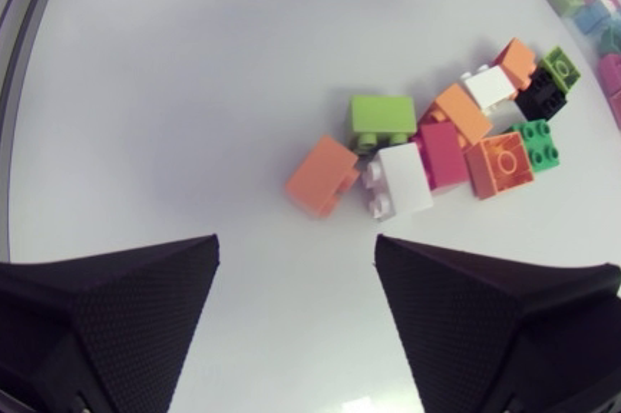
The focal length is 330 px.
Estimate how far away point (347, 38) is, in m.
0.20
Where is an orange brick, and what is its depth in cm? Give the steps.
Location: (324, 175)
Edge pixels: (301, 207), (346, 147)
Apparent size = sqrt((346 - 301)**2 + (207 - 147)**2) = 75 px
Real size ~ 3.4 cm
Distance from the camera = focal length * real size / apparent size = 330 * 3.4 / 75 = 15.0 cm
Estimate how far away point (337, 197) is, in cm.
15.4
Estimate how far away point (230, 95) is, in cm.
19.2
